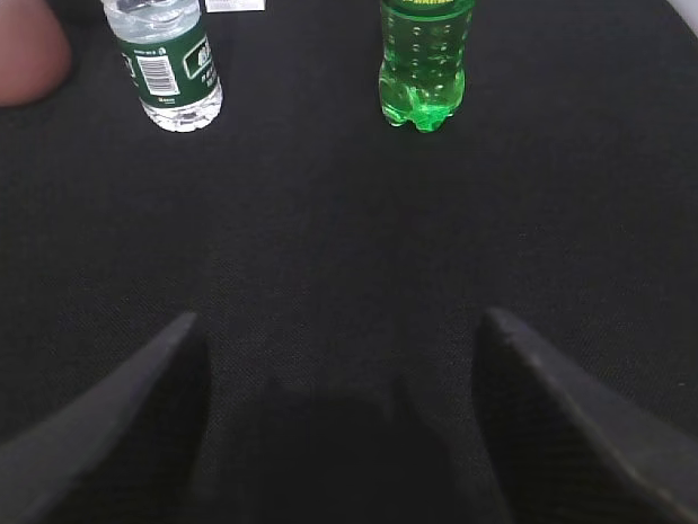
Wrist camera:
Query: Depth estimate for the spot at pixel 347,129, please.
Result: ~39.1 centimetres
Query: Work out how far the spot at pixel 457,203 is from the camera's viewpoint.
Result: ~34.9 centimetres
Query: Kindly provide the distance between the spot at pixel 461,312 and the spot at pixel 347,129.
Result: ~16.1 centimetres
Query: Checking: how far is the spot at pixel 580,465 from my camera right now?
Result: ~7.9 centimetres
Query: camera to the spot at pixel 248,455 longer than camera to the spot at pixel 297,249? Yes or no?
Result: no
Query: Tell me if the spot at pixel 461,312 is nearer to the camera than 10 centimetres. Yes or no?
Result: no
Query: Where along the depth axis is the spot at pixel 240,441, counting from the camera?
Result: ~27.8 centimetres
